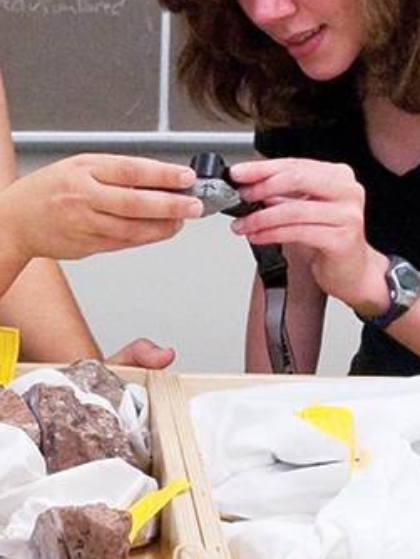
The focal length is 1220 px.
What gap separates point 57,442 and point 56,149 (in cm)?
157

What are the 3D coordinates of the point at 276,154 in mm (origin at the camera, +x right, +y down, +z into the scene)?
(95, -179, 1772)

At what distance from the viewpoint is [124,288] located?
103 inches

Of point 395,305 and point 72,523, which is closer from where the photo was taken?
point 72,523

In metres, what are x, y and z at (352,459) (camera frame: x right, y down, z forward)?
(0.12, 0.15, 1.01)

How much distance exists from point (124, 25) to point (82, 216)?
1382 mm

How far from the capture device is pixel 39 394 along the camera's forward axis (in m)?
1.08

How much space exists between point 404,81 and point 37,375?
61 centimetres

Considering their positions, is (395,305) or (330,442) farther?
(395,305)

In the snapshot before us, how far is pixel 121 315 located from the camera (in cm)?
261

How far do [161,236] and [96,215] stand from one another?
0.07m

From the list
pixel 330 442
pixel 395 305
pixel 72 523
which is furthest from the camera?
pixel 395 305

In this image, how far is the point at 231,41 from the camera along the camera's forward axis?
1.66 m

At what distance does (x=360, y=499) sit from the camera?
935mm

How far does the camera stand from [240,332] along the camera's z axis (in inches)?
103

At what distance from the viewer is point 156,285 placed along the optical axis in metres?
2.61

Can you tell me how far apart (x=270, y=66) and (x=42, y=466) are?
834mm

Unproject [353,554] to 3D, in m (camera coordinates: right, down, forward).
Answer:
(0.10, 0.20, 0.88)

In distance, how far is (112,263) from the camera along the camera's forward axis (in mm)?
2607

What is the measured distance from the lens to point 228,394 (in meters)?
1.19

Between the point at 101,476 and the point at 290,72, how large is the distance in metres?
0.84

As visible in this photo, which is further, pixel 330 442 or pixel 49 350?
pixel 49 350

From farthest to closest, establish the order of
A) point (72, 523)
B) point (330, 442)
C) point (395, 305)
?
point (395, 305)
point (330, 442)
point (72, 523)
